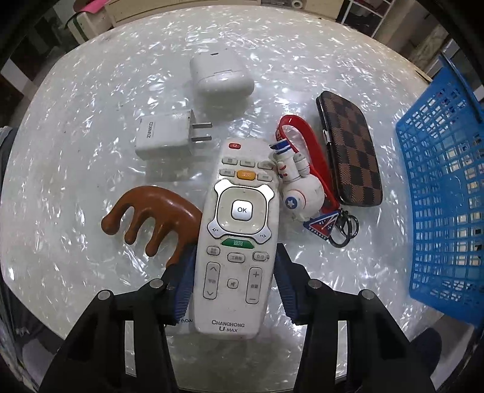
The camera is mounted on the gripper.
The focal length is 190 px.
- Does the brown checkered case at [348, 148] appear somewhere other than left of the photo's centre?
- yes
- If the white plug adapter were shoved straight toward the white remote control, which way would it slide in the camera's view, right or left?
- right
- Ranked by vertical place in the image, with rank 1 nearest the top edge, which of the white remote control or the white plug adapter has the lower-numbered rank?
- the white plug adapter
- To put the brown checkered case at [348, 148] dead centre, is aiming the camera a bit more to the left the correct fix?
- no
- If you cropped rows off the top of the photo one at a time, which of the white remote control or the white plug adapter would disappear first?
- the white plug adapter
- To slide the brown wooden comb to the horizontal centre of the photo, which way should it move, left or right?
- right
